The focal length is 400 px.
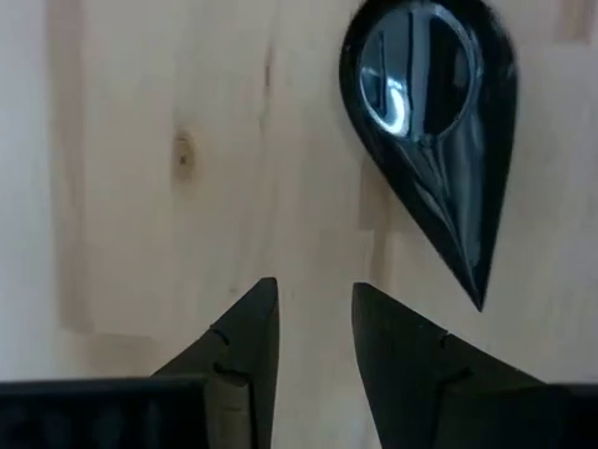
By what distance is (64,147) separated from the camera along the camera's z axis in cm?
13.7

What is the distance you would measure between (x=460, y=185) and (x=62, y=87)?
13.3 centimetres

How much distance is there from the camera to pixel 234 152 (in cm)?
13.7

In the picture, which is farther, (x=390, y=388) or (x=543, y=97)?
(x=543, y=97)

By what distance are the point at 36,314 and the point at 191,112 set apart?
97mm

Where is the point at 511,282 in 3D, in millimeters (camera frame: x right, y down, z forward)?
(74, 20, 143)

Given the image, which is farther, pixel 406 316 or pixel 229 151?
pixel 229 151

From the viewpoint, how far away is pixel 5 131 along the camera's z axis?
0.136 metres

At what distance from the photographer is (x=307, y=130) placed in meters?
0.135

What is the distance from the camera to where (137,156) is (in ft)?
0.451

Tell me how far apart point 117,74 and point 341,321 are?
0.115 m

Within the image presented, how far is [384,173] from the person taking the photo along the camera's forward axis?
0.127 m

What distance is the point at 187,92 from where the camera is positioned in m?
0.134

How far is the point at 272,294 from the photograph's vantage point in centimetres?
9.6

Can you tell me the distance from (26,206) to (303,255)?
101 mm

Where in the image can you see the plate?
(430, 111)

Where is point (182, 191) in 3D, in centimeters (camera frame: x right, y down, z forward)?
(-4.1, -1.1, 13.9)

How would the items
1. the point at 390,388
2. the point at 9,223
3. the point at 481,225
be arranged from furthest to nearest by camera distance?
the point at 9,223 → the point at 481,225 → the point at 390,388
